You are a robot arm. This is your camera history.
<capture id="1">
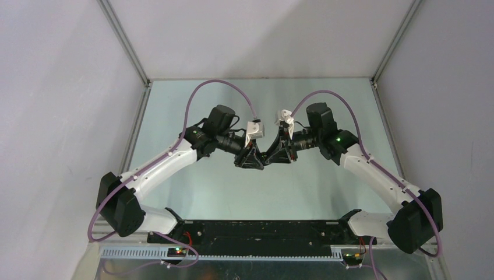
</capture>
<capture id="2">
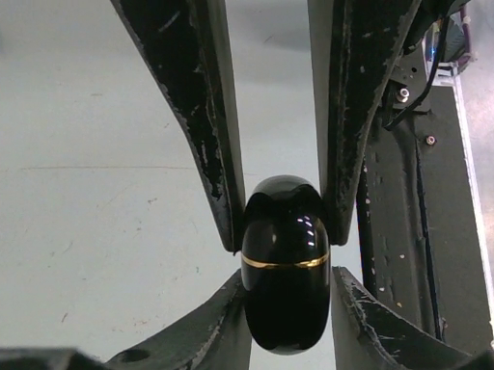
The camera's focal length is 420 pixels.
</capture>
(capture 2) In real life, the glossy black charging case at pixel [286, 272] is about 47 mm long.
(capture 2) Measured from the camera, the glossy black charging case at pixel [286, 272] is 97 mm away.
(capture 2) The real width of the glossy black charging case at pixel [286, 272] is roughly 22 mm.
